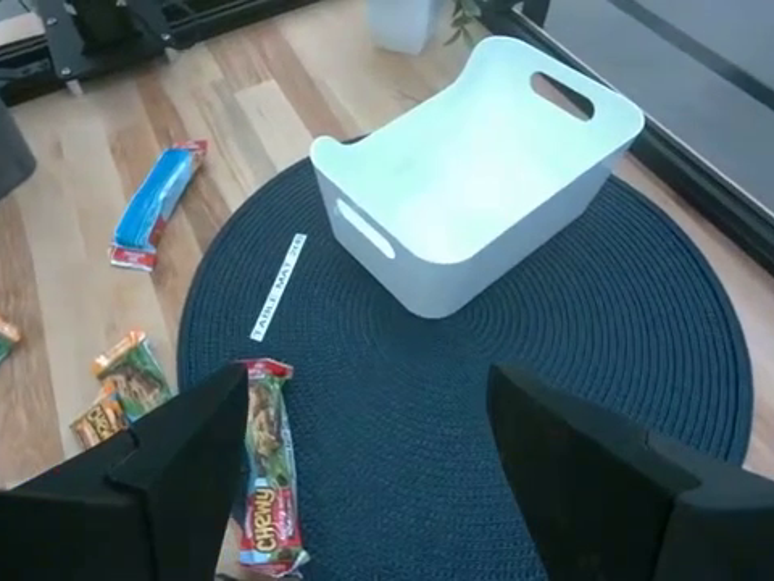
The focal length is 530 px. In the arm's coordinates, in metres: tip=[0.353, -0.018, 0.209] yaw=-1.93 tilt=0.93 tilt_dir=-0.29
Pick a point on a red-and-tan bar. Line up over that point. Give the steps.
Red-and-tan bar: at (265, 460)
Going straight down, the gripper lands at: (369, 540)
Error right in the image ≈ -0.059 m
Error up in the image ≈ 0.041 m
Image right, in the arm's axes = (cos(yaw), sin(yaw)) = (cos(-1.93), sin(-1.93)) = (-0.352, -0.936)
Image up, in the arm's axes = (-sin(yaw), cos(yaw)) = (0.936, -0.352)
Move = error right * image right + error up * image up = -0.059 * (-0.352, -0.936) + 0.041 * (0.936, -0.352) = (0.059, 0.041) m
Goal = tip + move = (0.353, -0.018) + (0.059, 0.041) = (0.412, 0.023) m
Length of the move = sqrt(0.059^2 + 0.041^2) = 0.072 m
Lined up before moving (within 0.02 m)? 0.072 >= 0.02, so no
